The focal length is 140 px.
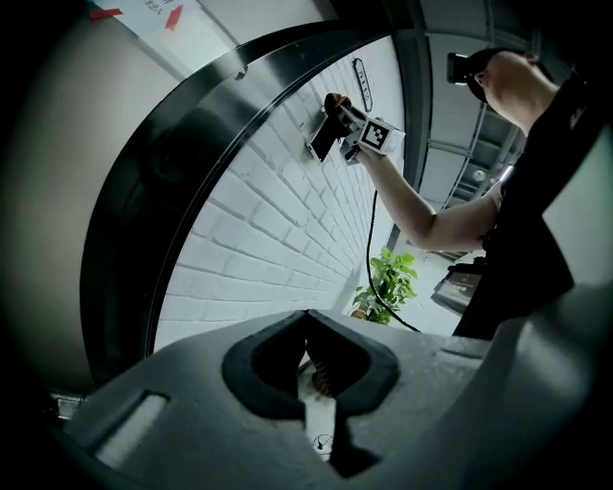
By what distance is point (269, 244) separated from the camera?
366mm

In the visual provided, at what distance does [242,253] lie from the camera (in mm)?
308

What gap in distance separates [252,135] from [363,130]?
0.802 ft

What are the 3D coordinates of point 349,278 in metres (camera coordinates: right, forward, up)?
(0.365, 1.225, -0.305)

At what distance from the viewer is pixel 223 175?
0.716ft

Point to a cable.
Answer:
[368, 249]

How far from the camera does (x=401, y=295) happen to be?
1178 millimetres

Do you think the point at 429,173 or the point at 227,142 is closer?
the point at 227,142

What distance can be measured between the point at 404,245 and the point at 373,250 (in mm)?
2952

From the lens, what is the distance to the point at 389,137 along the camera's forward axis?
247 mm

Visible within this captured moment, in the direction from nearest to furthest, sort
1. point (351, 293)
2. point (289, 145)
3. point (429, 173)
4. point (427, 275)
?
point (289, 145) → point (351, 293) → point (429, 173) → point (427, 275)

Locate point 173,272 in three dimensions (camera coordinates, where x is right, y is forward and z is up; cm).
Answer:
(-23.2, 19.6, -4.9)

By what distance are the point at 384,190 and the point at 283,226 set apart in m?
0.276

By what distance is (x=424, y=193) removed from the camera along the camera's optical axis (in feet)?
7.877

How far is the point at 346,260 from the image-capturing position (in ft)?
3.202

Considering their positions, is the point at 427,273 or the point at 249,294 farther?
the point at 427,273

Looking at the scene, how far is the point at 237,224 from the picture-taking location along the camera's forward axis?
27.3 cm

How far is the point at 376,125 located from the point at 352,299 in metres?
1.885
